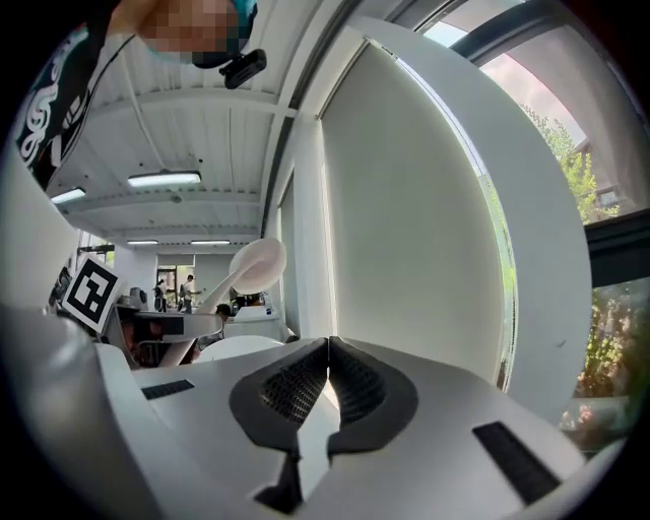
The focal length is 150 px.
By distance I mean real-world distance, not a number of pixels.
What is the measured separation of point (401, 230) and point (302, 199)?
71.6 cm

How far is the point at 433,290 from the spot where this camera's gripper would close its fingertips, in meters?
0.451

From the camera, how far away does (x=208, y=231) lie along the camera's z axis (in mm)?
3591

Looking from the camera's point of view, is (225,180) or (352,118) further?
(225,180)

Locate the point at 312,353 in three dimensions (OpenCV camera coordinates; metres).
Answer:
(-0.009, 0.056, 0.084)

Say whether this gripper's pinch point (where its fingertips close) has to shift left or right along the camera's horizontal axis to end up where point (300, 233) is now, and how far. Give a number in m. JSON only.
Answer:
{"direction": "left", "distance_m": 0.177}

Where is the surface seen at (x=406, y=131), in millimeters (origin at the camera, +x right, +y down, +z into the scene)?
(305, -501, 452)

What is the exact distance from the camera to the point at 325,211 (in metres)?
1.007

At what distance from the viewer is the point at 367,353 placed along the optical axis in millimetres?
79

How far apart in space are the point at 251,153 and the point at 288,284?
1958 mm

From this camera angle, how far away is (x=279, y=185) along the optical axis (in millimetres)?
2198

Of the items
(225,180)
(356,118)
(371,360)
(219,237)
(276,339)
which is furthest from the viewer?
(219,237)

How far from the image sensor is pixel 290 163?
5.631 feet

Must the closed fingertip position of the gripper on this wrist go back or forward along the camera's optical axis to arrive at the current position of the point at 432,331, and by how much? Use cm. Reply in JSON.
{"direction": "forward", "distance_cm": 29.6}

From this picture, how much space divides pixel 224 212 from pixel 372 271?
12.284 ft

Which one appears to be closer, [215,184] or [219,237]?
[215,184]

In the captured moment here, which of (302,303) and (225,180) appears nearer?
(302,303)

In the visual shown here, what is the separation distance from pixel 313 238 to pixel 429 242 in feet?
2.146

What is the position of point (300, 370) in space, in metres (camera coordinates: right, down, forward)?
(-0.015, 0.059, 0.073)

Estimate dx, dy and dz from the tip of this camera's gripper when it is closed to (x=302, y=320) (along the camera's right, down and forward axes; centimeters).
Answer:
(-16.3, 34.1, 86.5)

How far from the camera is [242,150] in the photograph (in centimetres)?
170.1

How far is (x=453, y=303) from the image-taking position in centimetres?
35.2

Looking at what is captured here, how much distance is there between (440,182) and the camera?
0.378 metres

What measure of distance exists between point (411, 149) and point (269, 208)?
3047 mm

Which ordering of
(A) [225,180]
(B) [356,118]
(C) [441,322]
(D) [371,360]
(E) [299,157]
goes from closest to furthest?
(D) [371,360]
(C) [441,322]
(B) [356,118]
(E) [299,157]
(A) [225,180]

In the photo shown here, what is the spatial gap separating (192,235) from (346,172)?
458.1cm

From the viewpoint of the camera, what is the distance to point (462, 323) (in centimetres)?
32.4
